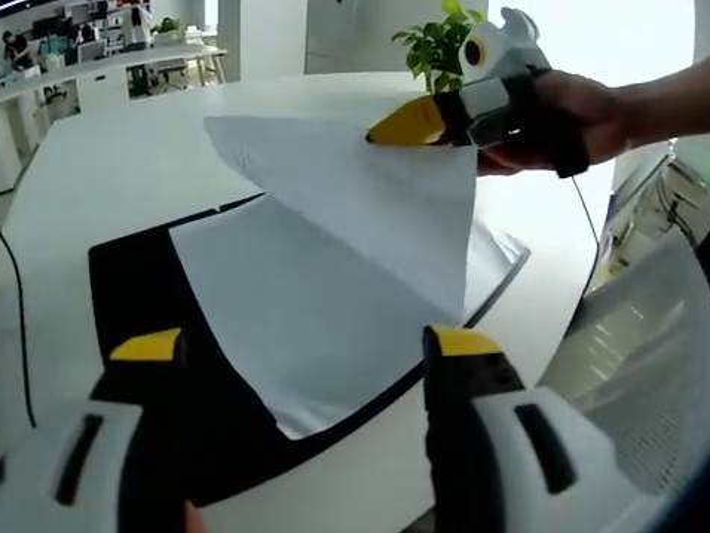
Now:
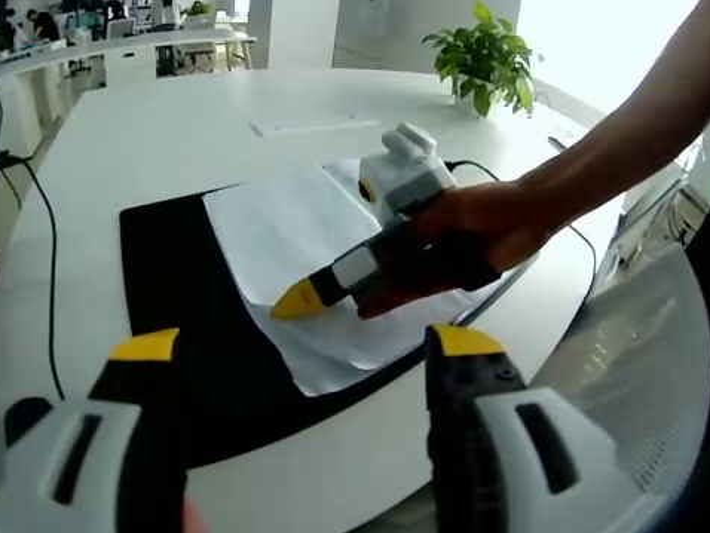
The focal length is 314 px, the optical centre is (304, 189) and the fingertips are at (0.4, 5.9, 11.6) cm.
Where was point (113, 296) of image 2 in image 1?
[87, 338]
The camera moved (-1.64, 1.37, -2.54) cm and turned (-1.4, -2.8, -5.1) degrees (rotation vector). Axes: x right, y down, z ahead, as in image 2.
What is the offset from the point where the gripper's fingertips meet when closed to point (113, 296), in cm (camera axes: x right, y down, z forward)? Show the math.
Same point in image 1: (87, 338)
Lens distortion: too large to triangulate
Depth by eye ≈ 25.4 cm
Right of the camera ≈ -18.7 cm
Down from the camera ≈ 10.5 cm
From the fingertips = (right, down, depth) − fingertips = (-18.7, 10.5, 25.4) − (0.4, 5.9, 11.6) = (-19.1, 4.6, 13.8) cm
Between the fingers? no
